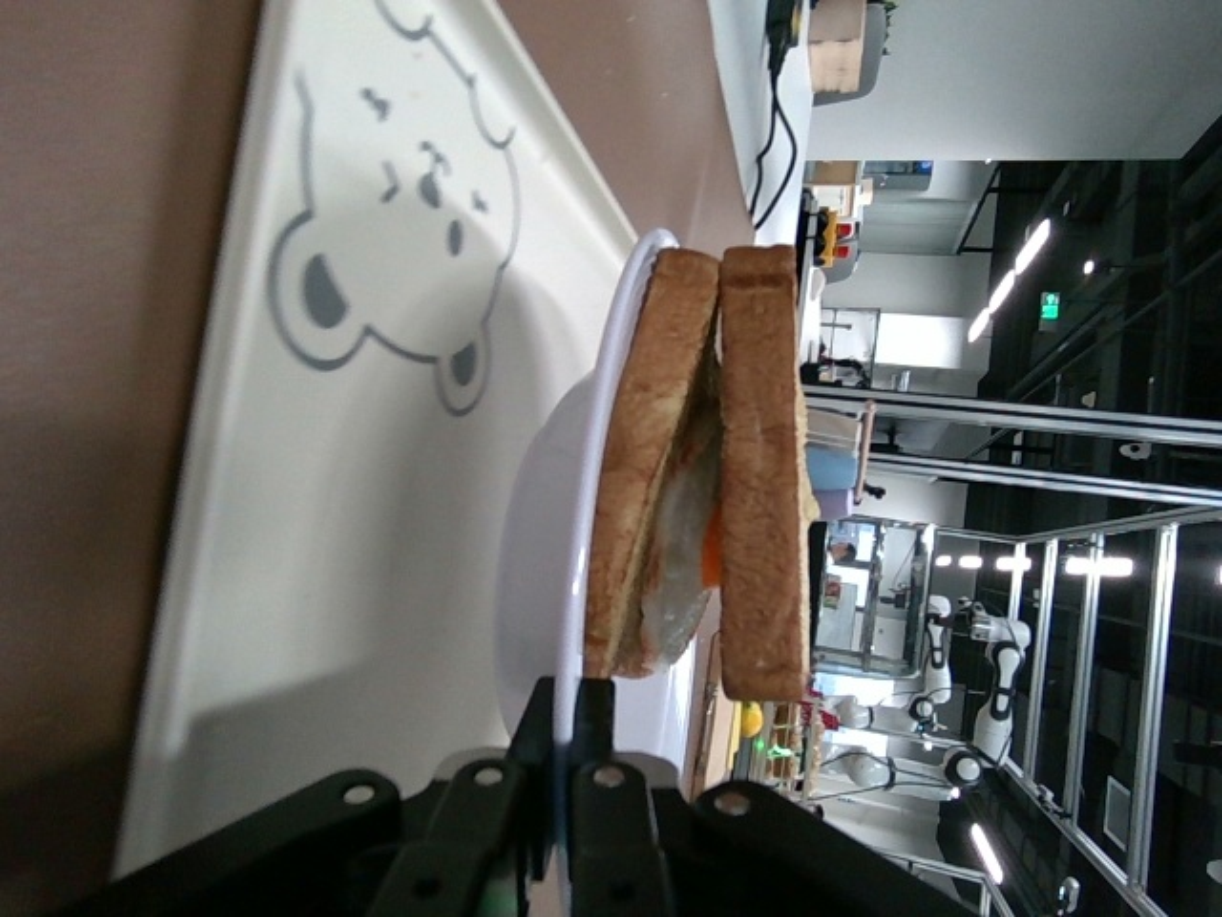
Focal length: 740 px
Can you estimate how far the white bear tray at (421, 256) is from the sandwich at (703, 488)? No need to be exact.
101 mm
